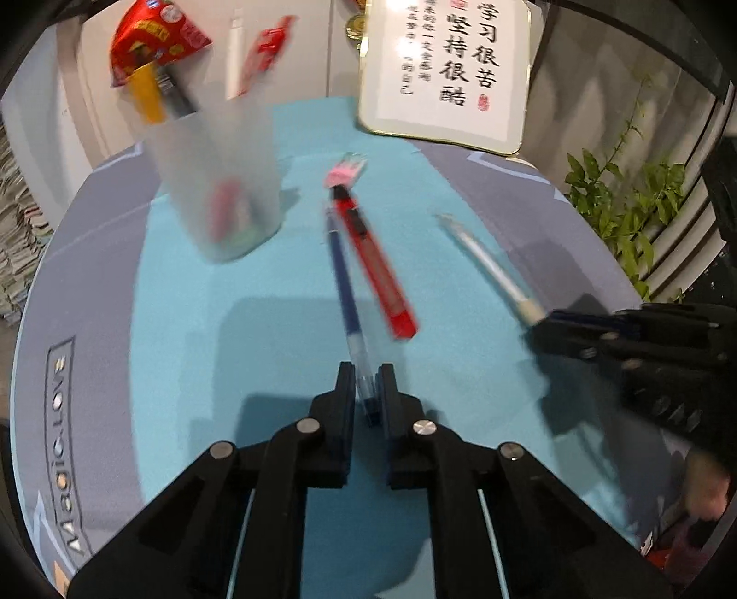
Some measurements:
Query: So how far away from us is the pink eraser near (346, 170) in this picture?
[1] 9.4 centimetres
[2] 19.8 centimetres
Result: [2]
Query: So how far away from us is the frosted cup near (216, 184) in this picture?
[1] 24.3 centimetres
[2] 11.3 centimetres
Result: [2]
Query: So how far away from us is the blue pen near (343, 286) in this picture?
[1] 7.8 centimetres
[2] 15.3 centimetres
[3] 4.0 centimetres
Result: [2]
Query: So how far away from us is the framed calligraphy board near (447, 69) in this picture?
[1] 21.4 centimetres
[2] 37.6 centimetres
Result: [1]
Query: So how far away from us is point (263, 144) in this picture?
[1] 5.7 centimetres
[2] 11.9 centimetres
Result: [2]
